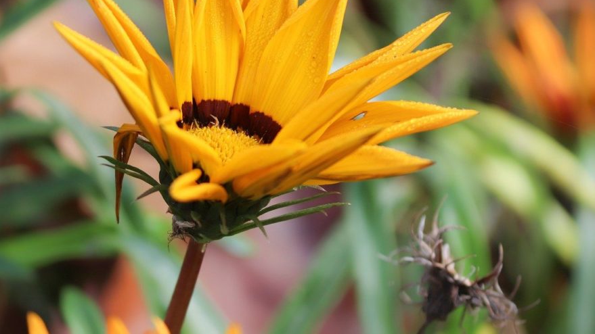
Looking at this photo, what's the depth of the yellow gazania flower located at [256, 77]? Give it in cm. Answer: 20.6 cm
Measure how far the yellow petal located at [216, 24] and the curled yellow petal located at [123, 155] are from each other. Give it in cm. Answer: 2.8 cm
How far off is the flower center disc from whoever took this picture? Give it in cm. Answer: 20.4 cm
